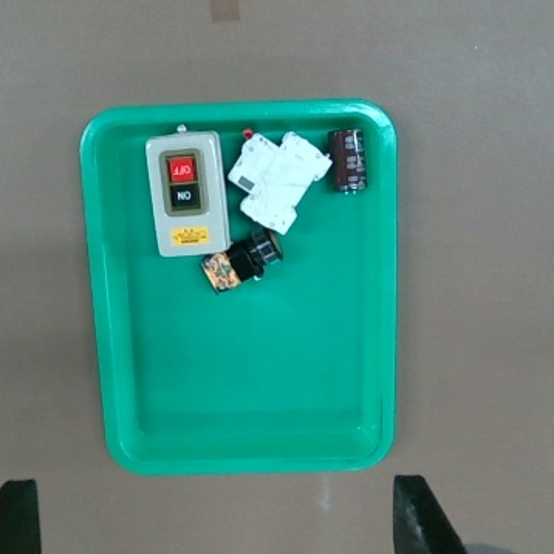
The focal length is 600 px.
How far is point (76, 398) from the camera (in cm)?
57.3
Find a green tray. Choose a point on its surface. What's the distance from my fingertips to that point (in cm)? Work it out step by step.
Where the fingertips would meet: pixel (219, 488), depth ≈ 16.4 cm
Green tray: pixel (268, 375), depth ≈ 56.3 cm
Ahead = object depth − fingertip depth = 56.3 − 16.4 = 39.9 cm
Right of the fingertips ≈ 2.1 cm
Down from the fingertips ≈ 4.4 cm
Straight-line distance = √(ahead² + right² + down²) = √(39.9² + 2.1² + 4.4²) = 40.2 cm
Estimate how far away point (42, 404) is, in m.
0.574
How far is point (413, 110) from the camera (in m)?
0.516
